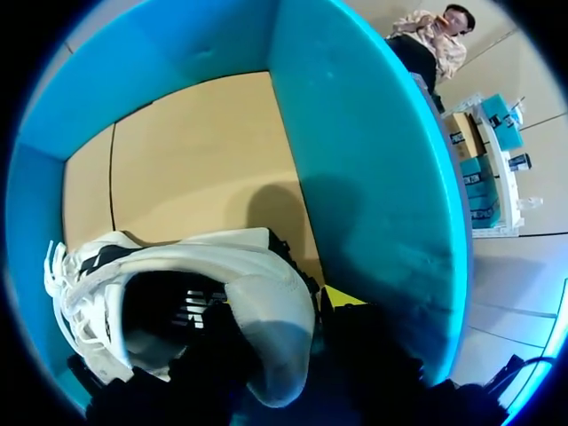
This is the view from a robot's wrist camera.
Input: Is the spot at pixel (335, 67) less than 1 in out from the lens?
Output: Nope.
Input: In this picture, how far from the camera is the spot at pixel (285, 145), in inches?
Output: 6.7 in.
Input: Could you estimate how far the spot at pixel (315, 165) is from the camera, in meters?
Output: 0.126 m.
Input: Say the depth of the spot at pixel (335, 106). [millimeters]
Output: 79 mm.
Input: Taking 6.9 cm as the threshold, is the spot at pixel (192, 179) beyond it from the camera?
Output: Yep.
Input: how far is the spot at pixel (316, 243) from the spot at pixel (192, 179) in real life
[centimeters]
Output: 12.9 cm.
